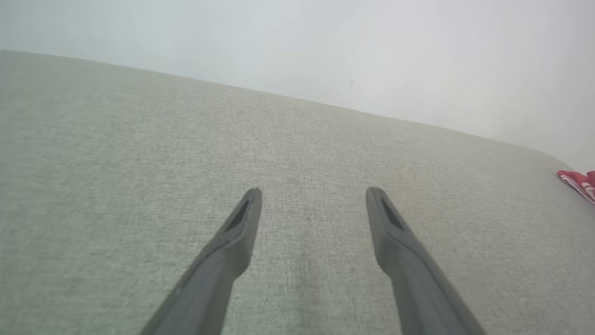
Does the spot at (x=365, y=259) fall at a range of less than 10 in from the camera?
yes
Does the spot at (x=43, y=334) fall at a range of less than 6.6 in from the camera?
yes
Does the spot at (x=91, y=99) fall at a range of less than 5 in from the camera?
no
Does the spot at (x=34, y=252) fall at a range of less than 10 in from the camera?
yes
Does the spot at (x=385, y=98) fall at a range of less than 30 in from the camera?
yes
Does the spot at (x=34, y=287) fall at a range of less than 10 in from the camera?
yes
